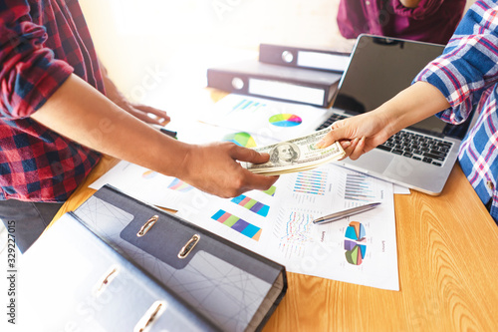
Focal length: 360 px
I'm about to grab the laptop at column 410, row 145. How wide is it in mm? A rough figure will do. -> 294 mm
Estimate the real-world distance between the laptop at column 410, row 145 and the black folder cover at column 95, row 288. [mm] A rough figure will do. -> 484 mm
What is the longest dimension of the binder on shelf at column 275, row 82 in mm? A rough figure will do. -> 269 mm
